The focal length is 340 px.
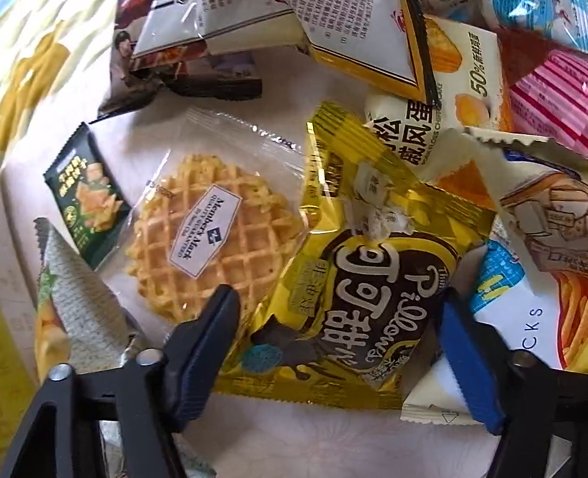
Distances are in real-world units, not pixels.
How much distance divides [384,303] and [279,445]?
106 millimetres

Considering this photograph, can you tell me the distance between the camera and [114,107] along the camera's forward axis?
0.165 m

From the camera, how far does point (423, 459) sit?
134mm

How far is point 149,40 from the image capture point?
109mm

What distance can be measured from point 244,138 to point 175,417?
14.5cm

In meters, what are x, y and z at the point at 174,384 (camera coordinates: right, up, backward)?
(-0.029, -0.035, -0.071)

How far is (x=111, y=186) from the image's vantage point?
176 mm

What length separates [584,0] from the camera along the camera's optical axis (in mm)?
87

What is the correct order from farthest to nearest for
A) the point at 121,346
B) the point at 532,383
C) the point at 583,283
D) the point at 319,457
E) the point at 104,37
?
1. the point at 104,37
2. the point at 319,457
3. the point at 121,346
4. the point at 583,283
5. the point at 532,383

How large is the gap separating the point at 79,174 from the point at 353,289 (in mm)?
185

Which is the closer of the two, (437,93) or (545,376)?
(545,376)

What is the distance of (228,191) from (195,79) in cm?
6.7

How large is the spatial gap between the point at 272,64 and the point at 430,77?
0.353ft

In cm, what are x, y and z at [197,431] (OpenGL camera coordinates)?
(-5.4, -10.3, -15.3)

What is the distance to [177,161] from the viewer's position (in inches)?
7.07

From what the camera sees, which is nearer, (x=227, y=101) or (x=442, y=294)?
(x=442, y=294)

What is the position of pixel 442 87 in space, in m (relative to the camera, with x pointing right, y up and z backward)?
(0.055, 0.056, -0.107)

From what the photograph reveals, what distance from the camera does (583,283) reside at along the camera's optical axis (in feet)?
0.268

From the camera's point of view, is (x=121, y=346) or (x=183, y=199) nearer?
(x=121, y=346)

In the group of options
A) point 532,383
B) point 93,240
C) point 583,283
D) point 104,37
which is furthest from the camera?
point 104,37

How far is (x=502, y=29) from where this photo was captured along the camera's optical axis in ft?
0.415

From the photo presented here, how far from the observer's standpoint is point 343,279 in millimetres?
92

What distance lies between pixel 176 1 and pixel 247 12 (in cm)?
3.2
